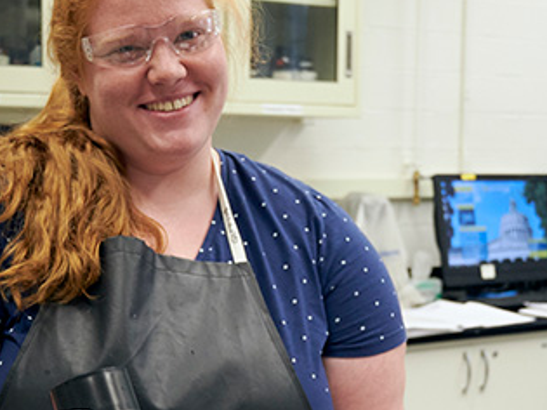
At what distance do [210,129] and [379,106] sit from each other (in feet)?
7.78

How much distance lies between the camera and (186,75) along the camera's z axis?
1.29 m

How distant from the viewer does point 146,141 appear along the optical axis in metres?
1.29

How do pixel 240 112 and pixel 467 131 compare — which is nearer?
pixel 240 112

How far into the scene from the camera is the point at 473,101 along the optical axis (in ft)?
12.7

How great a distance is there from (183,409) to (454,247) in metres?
2.51

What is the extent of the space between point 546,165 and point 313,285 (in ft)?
9.69

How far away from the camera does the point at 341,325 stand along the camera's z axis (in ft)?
4.47

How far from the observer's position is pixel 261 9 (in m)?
3.12

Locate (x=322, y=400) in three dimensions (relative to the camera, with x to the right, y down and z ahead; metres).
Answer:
(0.06, 0.25, 1.30)

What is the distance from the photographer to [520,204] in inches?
149

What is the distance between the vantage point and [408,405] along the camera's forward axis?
9.66 ft

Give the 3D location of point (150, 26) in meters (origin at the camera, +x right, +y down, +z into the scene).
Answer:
(-0.15, -0.22, 1.27)

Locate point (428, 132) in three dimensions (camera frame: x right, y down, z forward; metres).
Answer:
(0.57, -0.26, 3.77)

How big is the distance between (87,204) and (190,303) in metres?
0.17

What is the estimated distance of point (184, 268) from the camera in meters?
1.27

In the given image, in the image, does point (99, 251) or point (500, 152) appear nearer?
point (99, 251)

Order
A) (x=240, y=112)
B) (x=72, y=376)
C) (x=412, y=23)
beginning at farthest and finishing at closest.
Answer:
(x=412, y=23), (x=240, y=112), (x=72, y=376)

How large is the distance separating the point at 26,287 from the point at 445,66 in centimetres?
283

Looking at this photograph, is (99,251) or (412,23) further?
(412,23)

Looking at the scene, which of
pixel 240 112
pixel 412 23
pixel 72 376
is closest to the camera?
pixel 72 376

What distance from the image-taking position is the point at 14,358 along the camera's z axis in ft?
3.93

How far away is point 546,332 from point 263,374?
2169 millimetres
